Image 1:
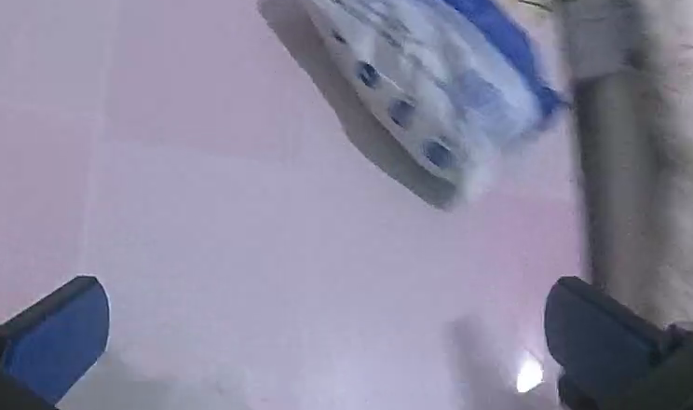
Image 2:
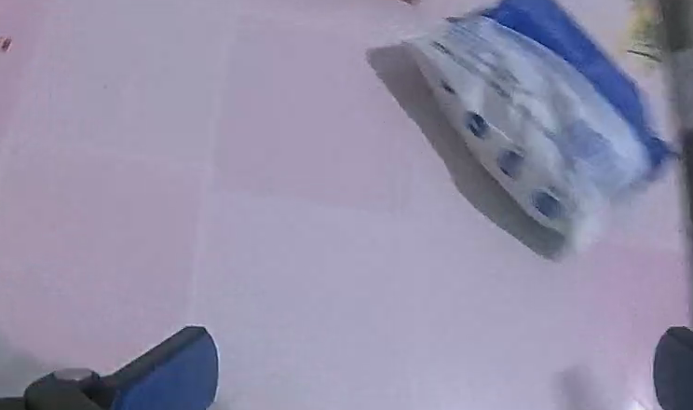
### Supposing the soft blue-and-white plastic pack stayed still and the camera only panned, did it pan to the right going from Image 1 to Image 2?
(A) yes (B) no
(B)

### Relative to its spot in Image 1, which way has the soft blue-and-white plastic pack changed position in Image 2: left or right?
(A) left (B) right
(B)

